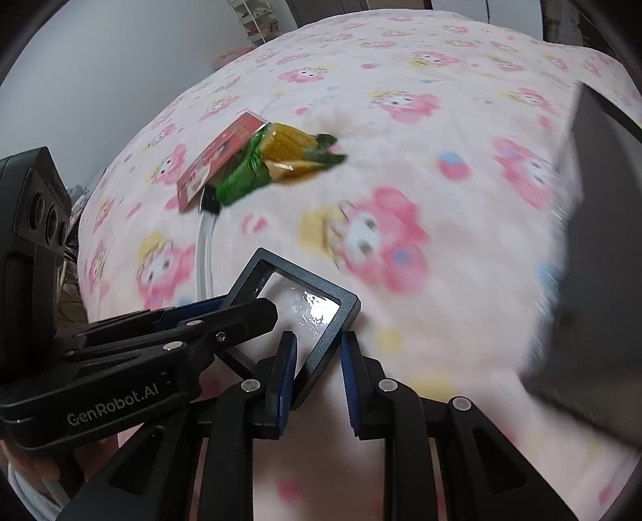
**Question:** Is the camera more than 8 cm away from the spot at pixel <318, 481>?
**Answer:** Yes

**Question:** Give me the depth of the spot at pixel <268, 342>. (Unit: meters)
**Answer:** 0.134 m

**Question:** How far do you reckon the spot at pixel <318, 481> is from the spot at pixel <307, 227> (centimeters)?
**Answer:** 17.3 cm

